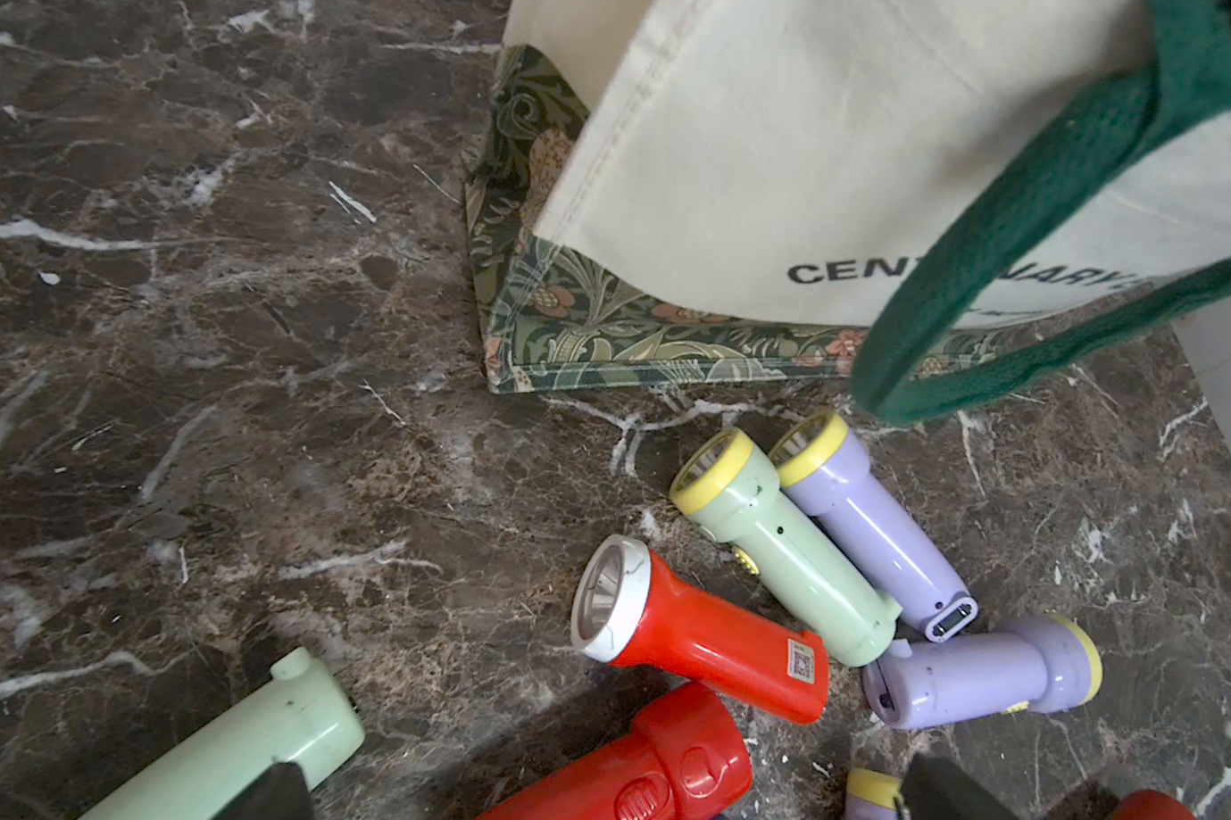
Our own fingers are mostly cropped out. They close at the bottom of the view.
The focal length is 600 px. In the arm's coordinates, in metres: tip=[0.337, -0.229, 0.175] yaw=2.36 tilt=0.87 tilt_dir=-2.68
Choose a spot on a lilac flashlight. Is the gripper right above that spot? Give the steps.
Lilac flashlight: at (1027, 666)
Going straight down, the gripper lands at: (461, 727)
Gap right in the picture ~ 0.272 m
Gap up in the picture ~ 0.022 m
Picture right, in the arm's axes = (cos(yaw), sin(yaw)) = (cos(2.36), sin(2.36)) = (-0.710, 0.704)
Picture up, in the arm's axes = (-sin(yaw), cos(yaw)) = (-0.704, -0.710)
Move = gap right * picture right + gap up * picture up = 0.272 * (-0.710, 0.704) + 0.022 * (-0.704, -0.710) = (-0.209, 0.176) m
Goal = tip + move = (0.337, -0.229) + (-0.209, 0.176) = (0.128, -0.053) m
Length of the move = sqrt((-0.209)**2 + 0.176**2) = 0.273 m
Lined up (within 0.02 m)? 0.273 >= 0.02, so no
